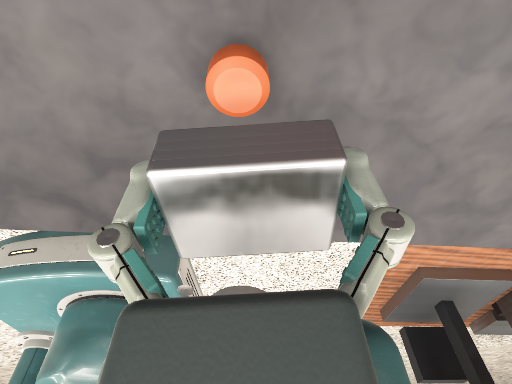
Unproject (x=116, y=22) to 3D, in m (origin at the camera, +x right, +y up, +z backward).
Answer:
(-0.078, 0.094, -0.170)

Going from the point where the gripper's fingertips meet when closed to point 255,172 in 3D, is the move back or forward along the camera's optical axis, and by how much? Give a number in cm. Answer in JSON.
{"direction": "back", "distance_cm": 2.7}

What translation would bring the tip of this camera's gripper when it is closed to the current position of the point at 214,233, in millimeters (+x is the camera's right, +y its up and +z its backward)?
(-13, -23, 7)

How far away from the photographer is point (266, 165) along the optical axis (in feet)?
0.300

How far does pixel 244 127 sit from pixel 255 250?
4.8 centimetres

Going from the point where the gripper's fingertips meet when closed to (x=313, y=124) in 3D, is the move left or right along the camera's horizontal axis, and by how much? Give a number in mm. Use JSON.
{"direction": "right", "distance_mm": 22}

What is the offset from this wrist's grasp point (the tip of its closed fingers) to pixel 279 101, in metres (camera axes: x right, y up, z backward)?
(0.018, 0.054, -0.087)

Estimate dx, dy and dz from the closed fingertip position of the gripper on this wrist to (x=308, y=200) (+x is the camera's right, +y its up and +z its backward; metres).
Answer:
(0.020, -0.010, 0.018)

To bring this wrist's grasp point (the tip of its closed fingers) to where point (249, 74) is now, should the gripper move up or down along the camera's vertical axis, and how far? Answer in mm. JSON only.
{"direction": "up", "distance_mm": 58}

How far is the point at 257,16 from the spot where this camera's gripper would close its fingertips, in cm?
10.3

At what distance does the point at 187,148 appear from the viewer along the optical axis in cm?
9.9

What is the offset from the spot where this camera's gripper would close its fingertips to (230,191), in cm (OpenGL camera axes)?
(-0.6, -0.7, 2.2)

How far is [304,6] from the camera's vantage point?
167 mm

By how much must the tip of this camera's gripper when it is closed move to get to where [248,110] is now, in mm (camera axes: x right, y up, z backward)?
(-2, 42, -66)

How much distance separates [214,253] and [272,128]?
5.4 centimetres

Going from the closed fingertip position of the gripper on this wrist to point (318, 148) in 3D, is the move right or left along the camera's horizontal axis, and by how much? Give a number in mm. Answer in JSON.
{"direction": "right", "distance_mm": 22}

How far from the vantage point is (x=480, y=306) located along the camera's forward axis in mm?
2042

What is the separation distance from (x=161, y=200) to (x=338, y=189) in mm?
58

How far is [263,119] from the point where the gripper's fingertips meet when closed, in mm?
106

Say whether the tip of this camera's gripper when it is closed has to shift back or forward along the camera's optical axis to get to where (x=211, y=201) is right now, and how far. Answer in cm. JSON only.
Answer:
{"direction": "back", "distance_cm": 1.9}
